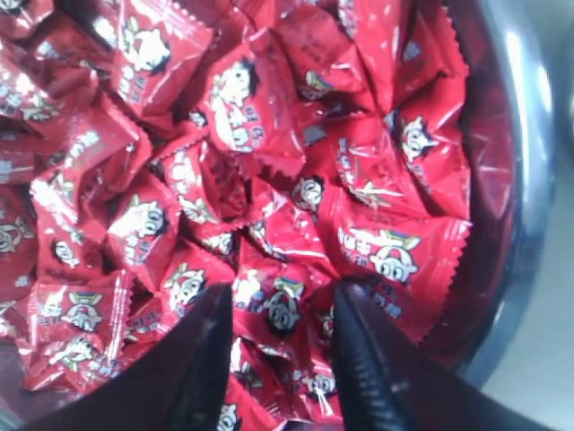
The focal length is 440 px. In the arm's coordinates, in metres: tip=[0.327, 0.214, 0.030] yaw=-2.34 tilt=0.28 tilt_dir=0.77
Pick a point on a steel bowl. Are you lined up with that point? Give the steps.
Steel bowl: pixel (525, 180)
Going straight down, the gripper lands at: (289, 301)
Offset right in the picture: about 0.054 m
Offset up in the picture: about 0.040 m
Picture right, in the arm's axes = (cos(yaw), sin(yaw)) = (cos(-2.34), sin(-2.34)) = (-0.696, -0.718)
Picture up, in the arm's axes = (-sin(yaw), cos(yaw)) = (0.718, -0.696)
Move = offset right * picture right + offset up * picture up = 0.054 * (-0.696, -0.718) + 0.040 * (0.718, -0.696) = (-0.009, -0.067) m
Target = tip + move = (0.327, 0.214) + (-0.009, -0.067) = (0.318, 0.147) m
Distance to move = sqrt((-0.009)^2 + (-0.067)^2) = 0.068 m
Lined up (within 0.02 m)? 0.068 >= 0.02, so no
